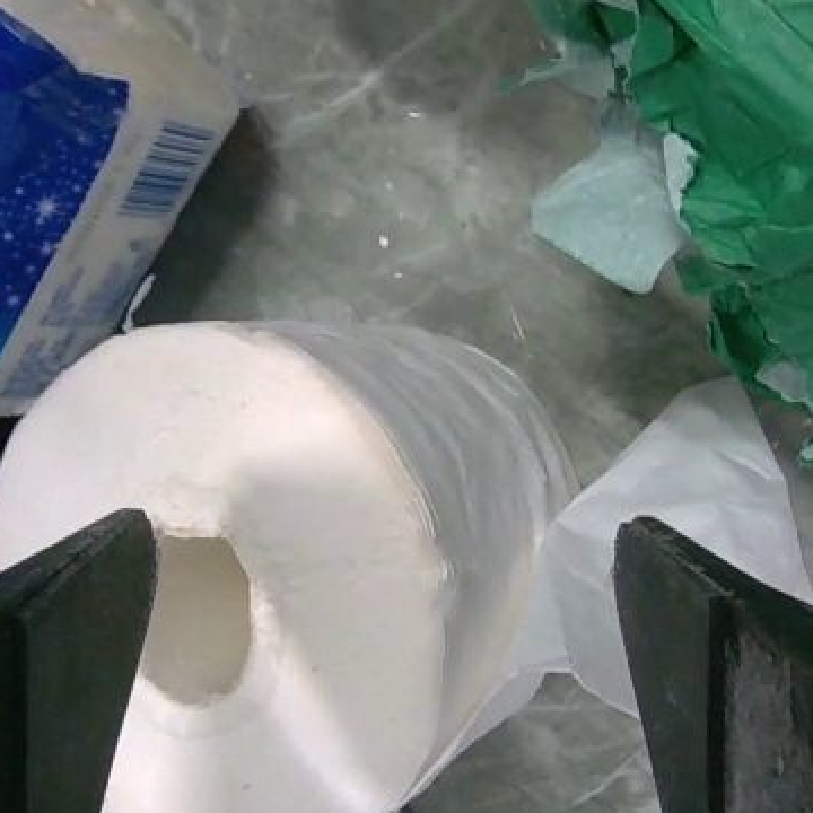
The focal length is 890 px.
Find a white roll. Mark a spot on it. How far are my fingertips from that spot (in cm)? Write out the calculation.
Where the fingertips would meet: at (400, 523), depth ≈ 14.9 cm
White roll: at (348, 486), depth ≈ 15.3 cm
Ahead = object depth − fingertip depth = 15.3 − 14.9 = 0.4 cm
Right of the fingertips ≈ -0.9 cm
Down from the fingertips ≈ -0.6 cm
Total distance = √(ahead² + right² + down²) = √(0.4² + (-0.9)² + (-0.6)²) = 1.2 cm
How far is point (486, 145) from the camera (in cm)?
24.3
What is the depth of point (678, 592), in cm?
11.5
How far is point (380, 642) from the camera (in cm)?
15.2
